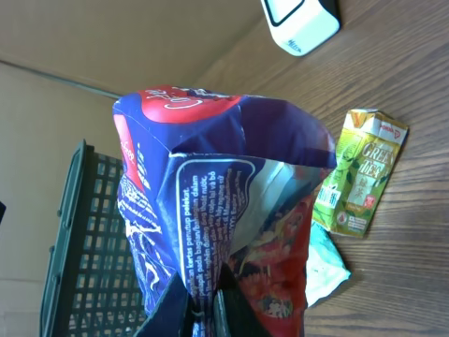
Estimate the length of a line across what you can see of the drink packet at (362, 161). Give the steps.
Actual size: about 13.2 cm
Edges: (337, 232), (381, 112)
Size in pixels = sqrt((381 - 337)^2 + (232 - 112)^2) = 128 px
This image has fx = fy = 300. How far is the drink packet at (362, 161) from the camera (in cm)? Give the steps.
Depth = focal length * actual size / size in pixels = 300 * 13.2 / 128 = 30.9 cm
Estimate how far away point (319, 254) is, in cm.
36.4
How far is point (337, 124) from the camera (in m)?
0.409
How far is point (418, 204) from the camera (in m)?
0.302
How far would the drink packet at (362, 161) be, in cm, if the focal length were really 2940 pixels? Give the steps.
Depth = focal length * actual size / size in pixels = 2940 * 13.2 / 128 = 303.2 cm
